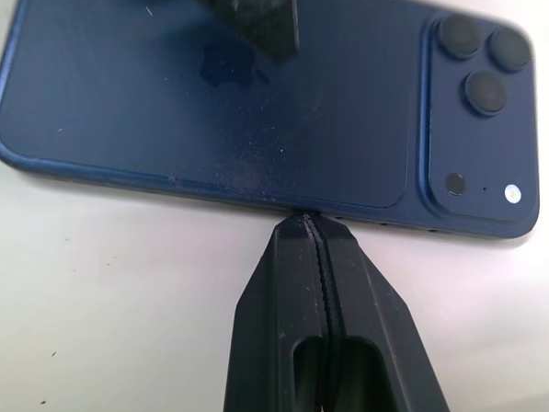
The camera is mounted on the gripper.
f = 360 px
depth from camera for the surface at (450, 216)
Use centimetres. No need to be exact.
10 cm

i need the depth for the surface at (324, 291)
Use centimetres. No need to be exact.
6 cm

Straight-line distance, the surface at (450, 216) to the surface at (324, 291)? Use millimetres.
60 mm

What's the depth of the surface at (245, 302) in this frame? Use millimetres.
67 mm

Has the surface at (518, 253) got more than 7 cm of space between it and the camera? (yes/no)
yes

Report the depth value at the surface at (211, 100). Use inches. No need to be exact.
4 in

